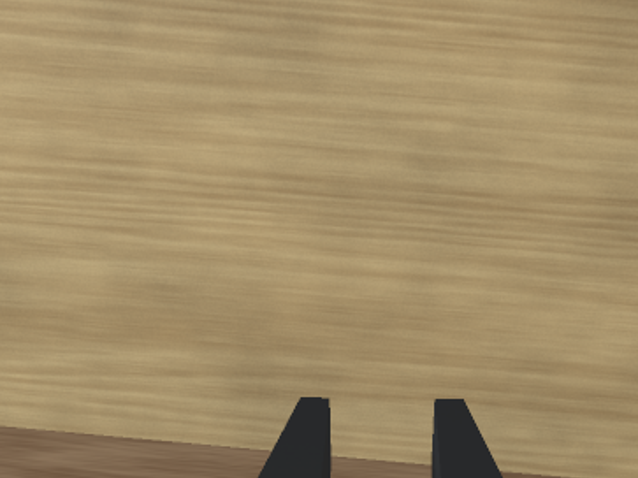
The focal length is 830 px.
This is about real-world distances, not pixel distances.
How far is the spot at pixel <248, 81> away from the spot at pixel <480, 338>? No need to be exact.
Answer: Looks like 5 in.
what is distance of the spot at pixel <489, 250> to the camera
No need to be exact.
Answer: Looks like 11 in.
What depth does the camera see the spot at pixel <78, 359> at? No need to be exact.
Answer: I'd estimate 13 in.
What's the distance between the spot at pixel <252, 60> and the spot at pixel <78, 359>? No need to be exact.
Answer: Approximately 5 in.
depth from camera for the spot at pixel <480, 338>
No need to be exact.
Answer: Its depth is about 12 in.
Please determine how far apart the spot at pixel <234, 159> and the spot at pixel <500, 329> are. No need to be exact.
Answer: Somewhere around 4 in.
